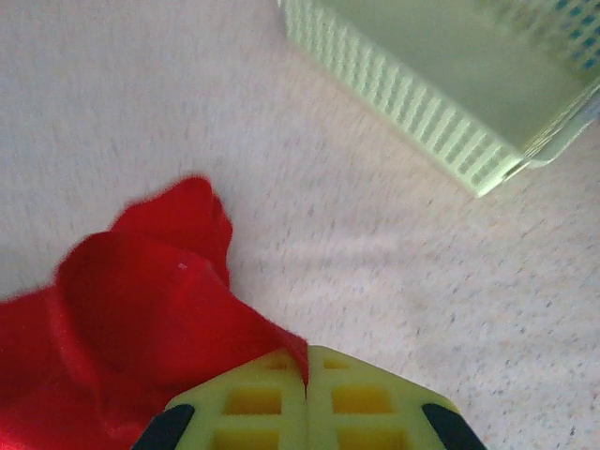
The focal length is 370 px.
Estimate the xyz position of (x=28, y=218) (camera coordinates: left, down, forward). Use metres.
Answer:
(0.250, -0.009, 0.332)

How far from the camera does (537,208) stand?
0.343 m

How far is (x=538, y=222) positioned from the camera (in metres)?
0.339

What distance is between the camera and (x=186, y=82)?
38.5 cm

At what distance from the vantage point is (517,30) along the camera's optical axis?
39.8cm

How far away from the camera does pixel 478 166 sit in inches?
12.24

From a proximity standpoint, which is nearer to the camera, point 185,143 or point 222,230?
point 222,230

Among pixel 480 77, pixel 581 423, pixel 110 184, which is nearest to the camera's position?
pixel 581 423

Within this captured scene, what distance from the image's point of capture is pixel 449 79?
1.272 ft

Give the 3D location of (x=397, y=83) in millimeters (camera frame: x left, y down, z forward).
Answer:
(-83, -124, 313)

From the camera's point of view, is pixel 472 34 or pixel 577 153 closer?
pixel 577 153

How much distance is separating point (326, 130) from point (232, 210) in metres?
0.124

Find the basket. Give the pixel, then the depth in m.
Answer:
[412,122], 0.336 m

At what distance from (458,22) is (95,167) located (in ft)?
1.378

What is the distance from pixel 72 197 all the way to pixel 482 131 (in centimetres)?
36.0

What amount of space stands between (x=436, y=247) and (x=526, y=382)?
0.422 ft

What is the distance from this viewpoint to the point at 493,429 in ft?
0.925

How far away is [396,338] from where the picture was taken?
304mm
